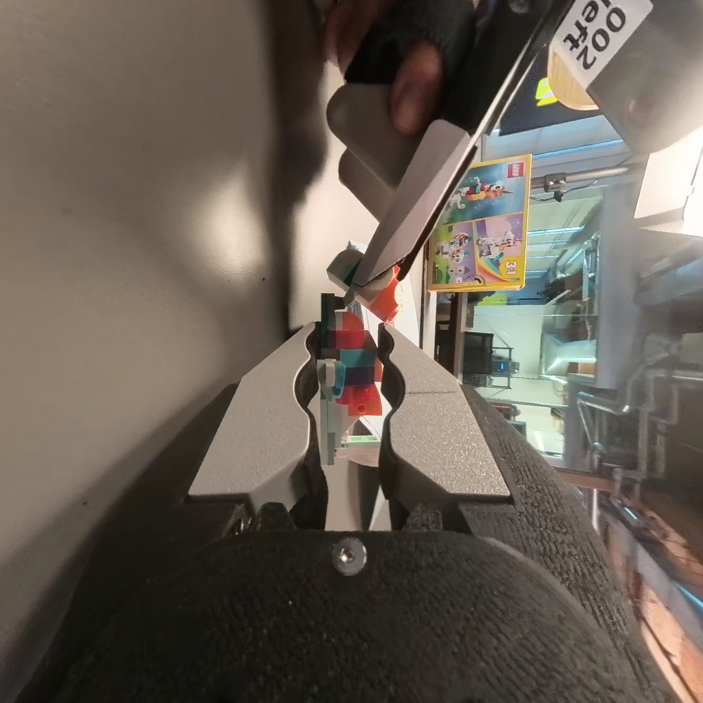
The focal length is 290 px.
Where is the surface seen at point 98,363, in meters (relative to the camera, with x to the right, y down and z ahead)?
(-0.059, 0.003, 0.069)

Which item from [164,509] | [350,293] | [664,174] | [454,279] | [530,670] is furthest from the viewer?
[664,174]

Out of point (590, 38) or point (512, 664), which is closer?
point (512, 664)

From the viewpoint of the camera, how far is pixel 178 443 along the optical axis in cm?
7.5

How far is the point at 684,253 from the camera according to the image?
3.15 m

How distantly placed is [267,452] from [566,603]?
6.2cm

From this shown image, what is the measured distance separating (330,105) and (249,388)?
0.12 m

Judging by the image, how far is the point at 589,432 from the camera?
479.9 cm

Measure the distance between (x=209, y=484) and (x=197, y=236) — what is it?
0.07 metres

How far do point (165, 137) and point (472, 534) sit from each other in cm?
12.2

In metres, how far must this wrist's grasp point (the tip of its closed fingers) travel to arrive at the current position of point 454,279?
0.38

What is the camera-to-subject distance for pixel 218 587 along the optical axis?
0.05 m

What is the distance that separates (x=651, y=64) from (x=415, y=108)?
11.1 cm

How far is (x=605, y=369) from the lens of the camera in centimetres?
415.2

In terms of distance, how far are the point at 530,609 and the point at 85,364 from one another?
0.317 ft

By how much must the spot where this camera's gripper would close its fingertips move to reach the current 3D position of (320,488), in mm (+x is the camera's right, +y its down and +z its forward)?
(-18, 93, 17)

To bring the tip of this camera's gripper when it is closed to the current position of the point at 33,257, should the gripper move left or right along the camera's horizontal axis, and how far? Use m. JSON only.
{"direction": "left", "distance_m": 0.062}

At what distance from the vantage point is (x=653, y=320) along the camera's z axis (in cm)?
383.5

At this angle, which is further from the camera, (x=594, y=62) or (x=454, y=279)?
(x=454, y=279)

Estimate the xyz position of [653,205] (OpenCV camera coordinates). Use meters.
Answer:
(0.578, -0.280, 0.564)

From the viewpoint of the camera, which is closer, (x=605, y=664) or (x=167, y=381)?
(x=605, y=664)

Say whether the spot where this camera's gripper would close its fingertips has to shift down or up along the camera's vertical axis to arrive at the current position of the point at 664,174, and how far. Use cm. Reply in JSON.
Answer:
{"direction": "up", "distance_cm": 31.2}

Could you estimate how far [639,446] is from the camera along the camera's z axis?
386.3 cm

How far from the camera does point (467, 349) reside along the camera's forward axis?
3.18 meters

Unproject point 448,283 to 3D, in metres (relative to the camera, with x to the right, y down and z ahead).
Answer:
(0.159, -0.110, 0.481)

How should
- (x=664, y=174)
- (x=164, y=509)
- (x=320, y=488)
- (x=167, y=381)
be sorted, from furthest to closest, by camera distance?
1. (x=664, y=174)
2. (x=320, y=488)
3. (x=167, y=381)
4. (x=164, y=509)

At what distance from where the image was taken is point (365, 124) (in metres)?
0.12
